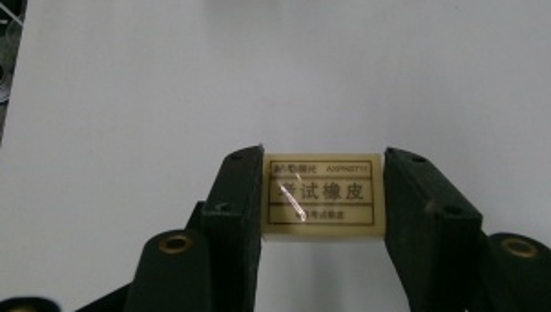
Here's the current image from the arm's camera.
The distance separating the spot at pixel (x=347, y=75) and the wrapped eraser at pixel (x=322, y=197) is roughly 11 centimetres.
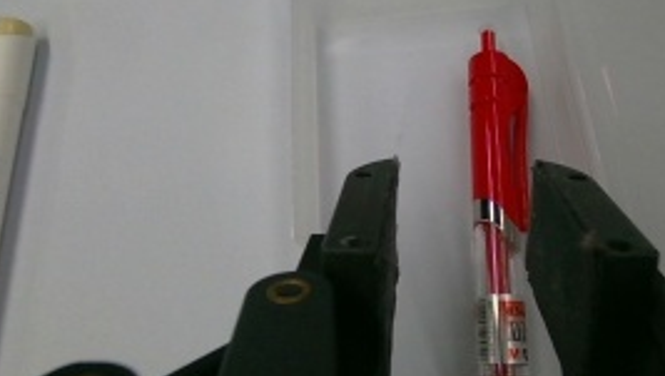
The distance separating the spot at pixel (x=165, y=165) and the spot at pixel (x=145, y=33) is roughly 5 centimetres.
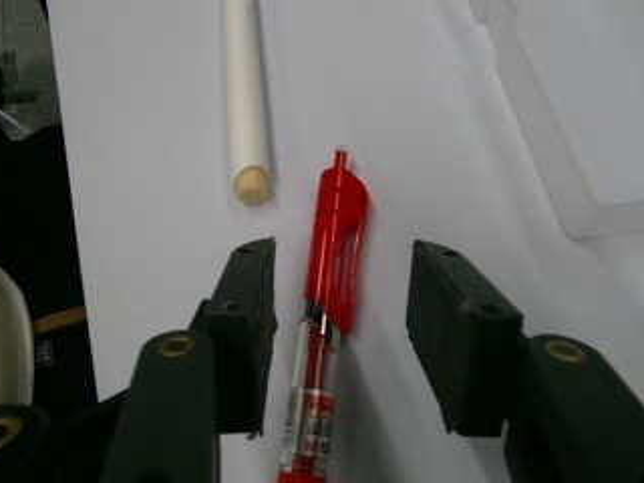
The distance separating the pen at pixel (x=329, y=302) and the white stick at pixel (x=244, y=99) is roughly 8 centimetres.
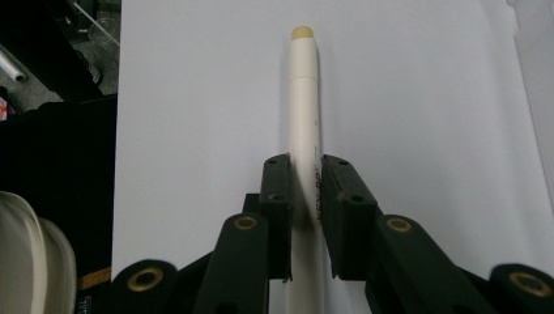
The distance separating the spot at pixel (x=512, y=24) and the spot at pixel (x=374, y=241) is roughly 14 centimetres.
